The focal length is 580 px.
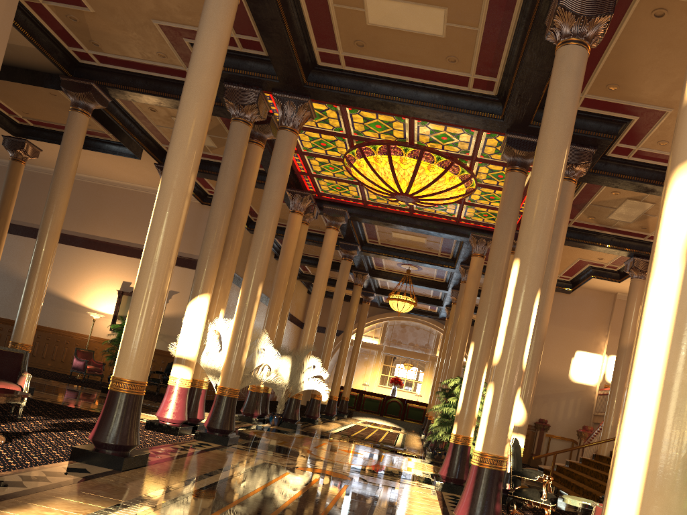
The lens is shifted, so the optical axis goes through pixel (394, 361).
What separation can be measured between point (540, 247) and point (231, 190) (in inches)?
234

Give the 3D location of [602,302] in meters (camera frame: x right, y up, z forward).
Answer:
(7.33, 2.02, 20.11)

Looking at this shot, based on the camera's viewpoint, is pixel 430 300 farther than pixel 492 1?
Yes

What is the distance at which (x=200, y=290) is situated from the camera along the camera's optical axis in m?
9.68

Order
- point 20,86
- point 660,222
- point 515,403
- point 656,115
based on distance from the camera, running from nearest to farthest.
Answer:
point 660,222 → point 515,403 → point 656,115 → point 20,86

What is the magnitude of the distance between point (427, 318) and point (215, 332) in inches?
860

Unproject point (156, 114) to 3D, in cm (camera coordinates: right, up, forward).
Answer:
(-504, 527, 1245)

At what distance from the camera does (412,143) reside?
11.3 meters

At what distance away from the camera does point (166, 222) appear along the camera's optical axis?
6240 millimetres

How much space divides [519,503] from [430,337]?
22557 mm

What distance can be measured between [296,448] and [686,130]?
9595 millimetres

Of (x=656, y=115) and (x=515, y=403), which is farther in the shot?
(x=656, y=115)

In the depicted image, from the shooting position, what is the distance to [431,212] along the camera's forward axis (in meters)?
15.1

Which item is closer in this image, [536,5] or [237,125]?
[536,5]

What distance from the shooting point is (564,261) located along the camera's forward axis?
17080 mm

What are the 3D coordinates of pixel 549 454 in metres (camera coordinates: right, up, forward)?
(3.36, -1.94, 12.18)

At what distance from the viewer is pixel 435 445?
48.8ft

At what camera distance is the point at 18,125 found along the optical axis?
14.7 metres

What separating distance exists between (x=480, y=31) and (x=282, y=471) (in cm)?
638

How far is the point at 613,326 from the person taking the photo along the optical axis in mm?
19812

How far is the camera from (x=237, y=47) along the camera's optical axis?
9.21m

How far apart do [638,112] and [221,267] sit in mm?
7262

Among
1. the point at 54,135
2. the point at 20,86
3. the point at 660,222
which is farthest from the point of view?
the point at 54,135
